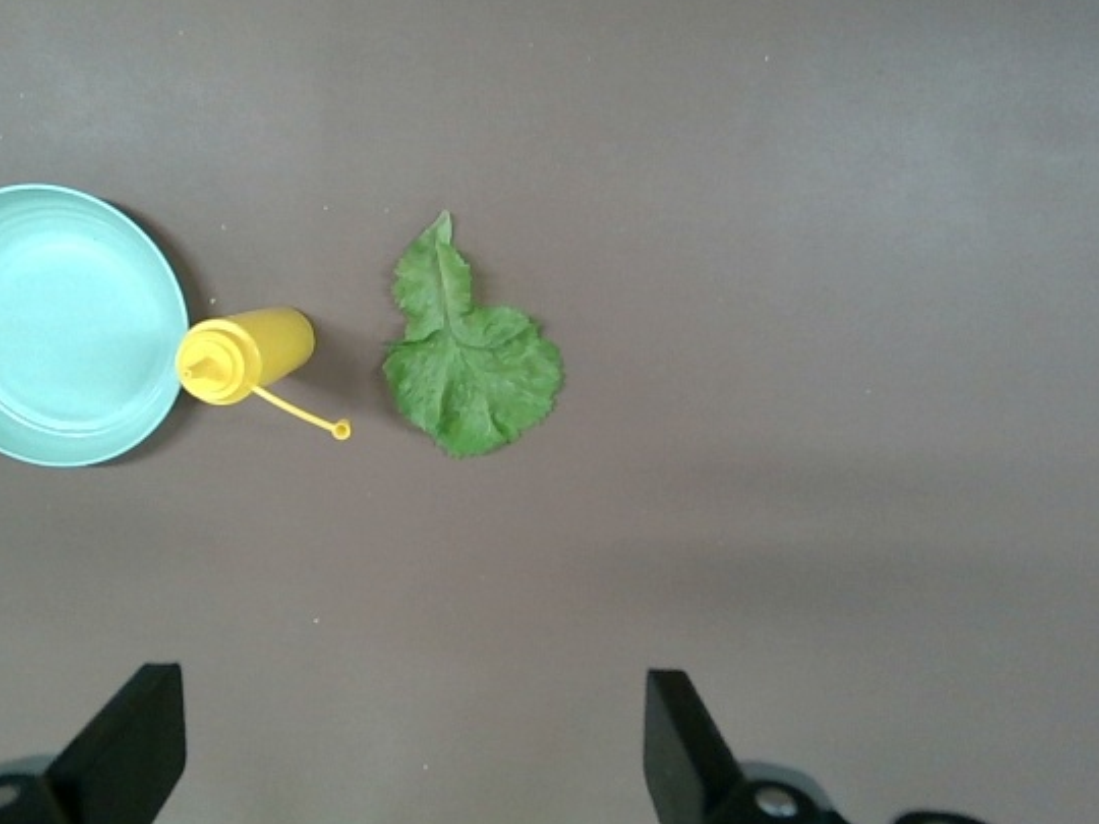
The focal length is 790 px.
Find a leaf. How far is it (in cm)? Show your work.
Location: (475, 377)
Opposite edges: (395, 277), (522, 433)
Span in pixels = √((522 - 395)² + (433 - 277)²) = 201 px
Physical span ≈ 14.5 cm
Depth = focal length · physical span / span in pixels = 790 · 14.5 / 201 = 57.0 cm
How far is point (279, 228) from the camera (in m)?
0.557
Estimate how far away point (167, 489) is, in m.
0.596
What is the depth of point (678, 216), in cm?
54.9
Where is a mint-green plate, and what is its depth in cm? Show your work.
Location: (45, 306)
Opposite edges: (47, 186), (47, 464)
Span in pixels = 464 - 186 = 278 px
Physical span ≈ 19.7 cm
Depth = focal length · physical span / span in pixels = 790 · 19.7 / 278 = 56.0 cm
